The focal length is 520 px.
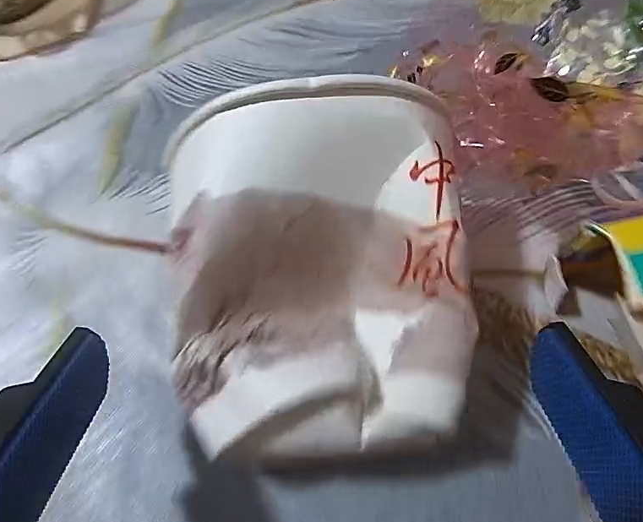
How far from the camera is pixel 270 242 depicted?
11.6 cm

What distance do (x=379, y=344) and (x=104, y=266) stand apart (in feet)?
0.33

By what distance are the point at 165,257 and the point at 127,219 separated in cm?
2.3

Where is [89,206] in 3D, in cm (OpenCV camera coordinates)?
(-8.4, -1.8, 17.5)

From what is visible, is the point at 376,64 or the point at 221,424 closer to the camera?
the point at 221,424

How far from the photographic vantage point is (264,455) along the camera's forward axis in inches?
4.17

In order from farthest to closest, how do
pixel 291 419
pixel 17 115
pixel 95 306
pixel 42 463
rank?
pixel 17 115 → pixel 95 306 → pixel 291 419 → pixel 42 463

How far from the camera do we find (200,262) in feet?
0.38

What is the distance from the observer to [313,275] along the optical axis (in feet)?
0.39

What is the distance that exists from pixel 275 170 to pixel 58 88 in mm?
162

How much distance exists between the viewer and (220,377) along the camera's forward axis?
110 millimetres

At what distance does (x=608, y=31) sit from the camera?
14.1cm

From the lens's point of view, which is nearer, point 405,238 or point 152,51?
point 405,238

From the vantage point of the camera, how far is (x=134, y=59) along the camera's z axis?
22.3cm

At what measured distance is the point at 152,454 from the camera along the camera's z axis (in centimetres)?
12.9

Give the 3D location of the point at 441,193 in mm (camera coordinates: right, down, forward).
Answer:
(27, -15, 115)

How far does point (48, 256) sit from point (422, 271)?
0.417 ft

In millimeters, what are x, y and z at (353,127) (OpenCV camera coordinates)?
(7, -31, 117)

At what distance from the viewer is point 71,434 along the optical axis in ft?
0.30

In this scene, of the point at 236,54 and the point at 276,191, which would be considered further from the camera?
the point at 236,54

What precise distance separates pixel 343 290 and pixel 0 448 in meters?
0.08

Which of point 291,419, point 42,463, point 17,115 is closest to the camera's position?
point 42,463

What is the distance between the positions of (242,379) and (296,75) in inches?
5.71
